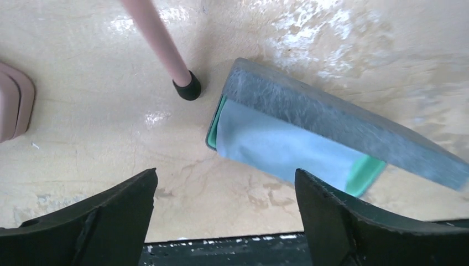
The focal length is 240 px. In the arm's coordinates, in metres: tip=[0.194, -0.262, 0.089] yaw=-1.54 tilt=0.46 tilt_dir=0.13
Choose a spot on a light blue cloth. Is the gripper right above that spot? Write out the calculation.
Light blue cloth: pixel (259, 141)
Going straight down, the gripper lands at: (232, 136)
Gap right in the picture ≈ 0.024 m
Gap up in the picture ≈ -0.007 m
Picture right, in the arm's axes = (cos(yaw), sin(yaw)) = (cos(-1.54), sin(-1.54)) = (0.031, -1.000)
Picture up, in the arm's axes = (-sin(yaw), cos(yaw)) = (1.000, 0.031)
Move = gap right × picture right + gap up × picture up = 0.024 × (0.031, -1.000) + (-0.007) × (1.000, 0.031) = (-0.006, -0.024) m
Target = tip + move = (0.194, -0.262) + (-0.006, -0.024) = (0.188, -0.286) m
Distance to move = √((-0.006)² + (-0.024)²) = 0.025 m
Lined up (within 0.02 m)? 0.025 ≥ 0.02, so no
